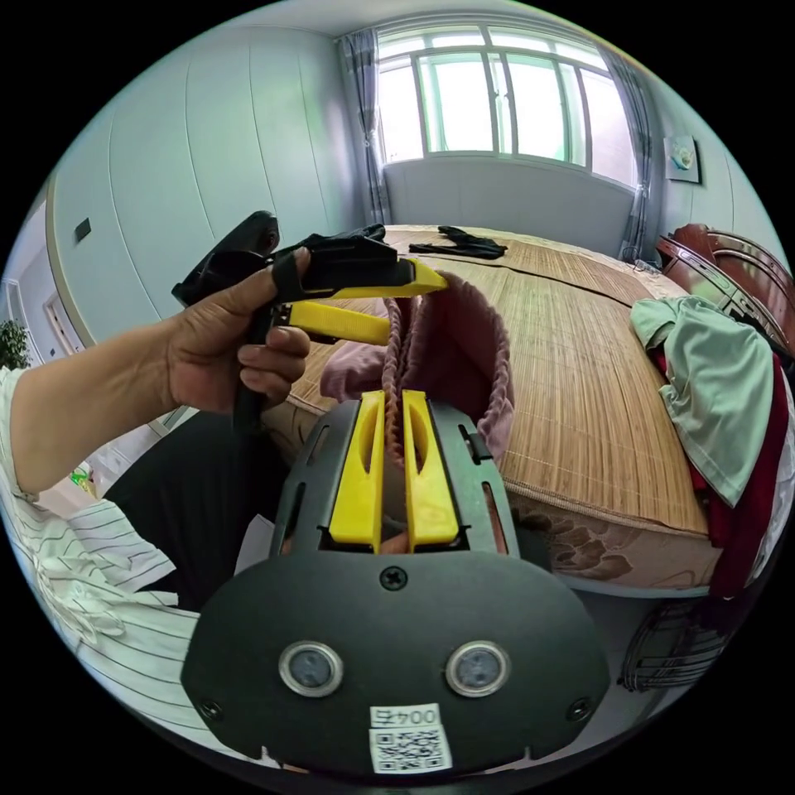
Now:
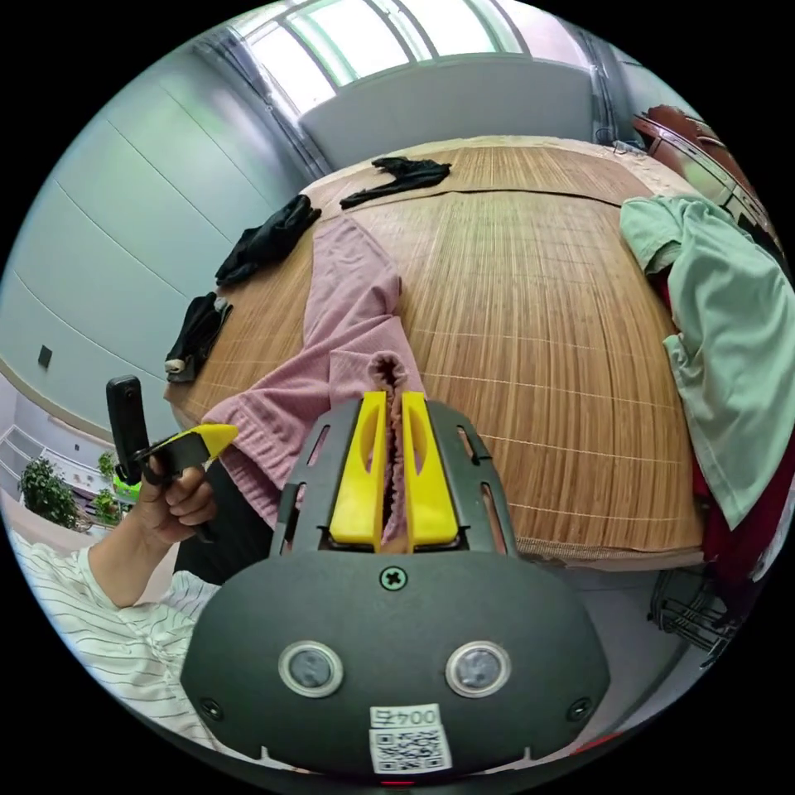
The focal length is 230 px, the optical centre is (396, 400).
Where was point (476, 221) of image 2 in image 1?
[524, 292]
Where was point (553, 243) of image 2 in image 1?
[580, 319]
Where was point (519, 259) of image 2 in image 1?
[556, 322]
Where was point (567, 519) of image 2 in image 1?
[609, 493]
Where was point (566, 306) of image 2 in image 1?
[589, 357]
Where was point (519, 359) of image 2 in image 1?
[559, 378]
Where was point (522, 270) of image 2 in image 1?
[558, 329]
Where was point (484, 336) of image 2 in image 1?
[533, 359]
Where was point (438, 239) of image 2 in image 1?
[495, 294]
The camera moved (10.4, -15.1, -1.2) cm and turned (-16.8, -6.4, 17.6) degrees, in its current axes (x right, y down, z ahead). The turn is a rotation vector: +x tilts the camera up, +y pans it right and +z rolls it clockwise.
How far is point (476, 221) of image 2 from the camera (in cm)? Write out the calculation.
Match in image 1: (524, 292)
Lens distortion: too large to triangulate
Depth by eye ~ 39.6 cm
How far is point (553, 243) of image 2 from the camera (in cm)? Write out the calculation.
Match in image 1: (580, 319)
Lens distortion: too large to triangulate
Depth by eye ~ 31.0 cm
